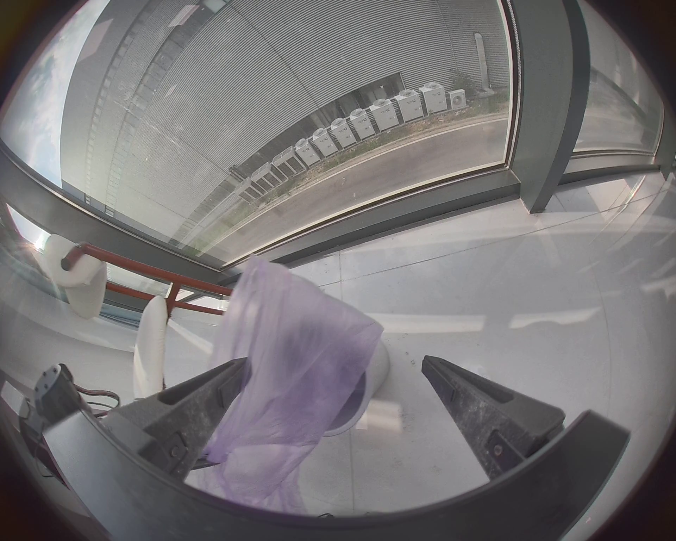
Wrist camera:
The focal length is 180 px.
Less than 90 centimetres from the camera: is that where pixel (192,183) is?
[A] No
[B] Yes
B
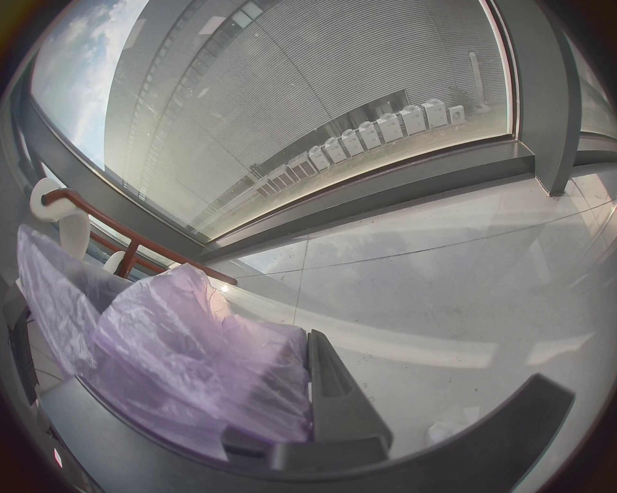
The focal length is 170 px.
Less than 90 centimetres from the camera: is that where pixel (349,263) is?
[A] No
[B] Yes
B
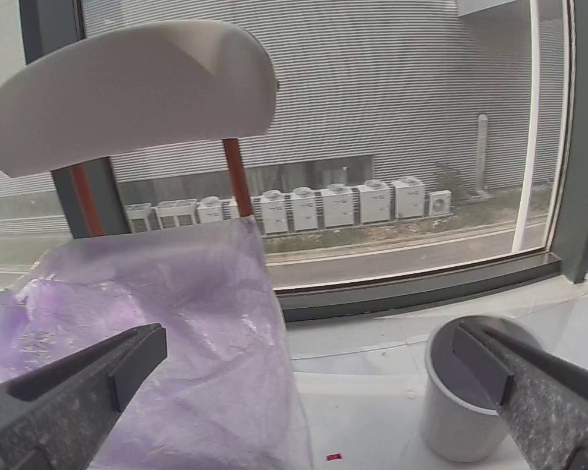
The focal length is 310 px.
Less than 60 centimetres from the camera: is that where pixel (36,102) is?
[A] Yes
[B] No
A
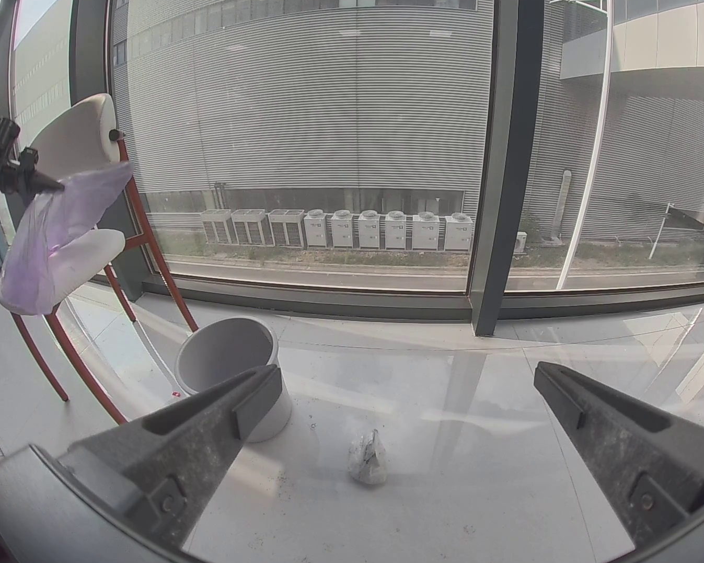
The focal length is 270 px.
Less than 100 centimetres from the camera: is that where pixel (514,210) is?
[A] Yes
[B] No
A
